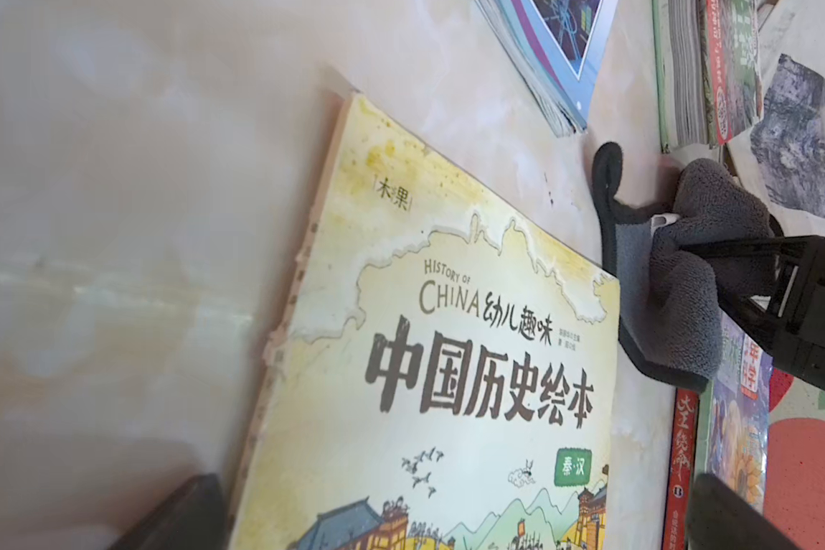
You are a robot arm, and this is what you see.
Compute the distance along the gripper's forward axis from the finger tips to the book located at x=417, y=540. about 2.2 cm
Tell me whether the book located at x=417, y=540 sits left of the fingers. yes
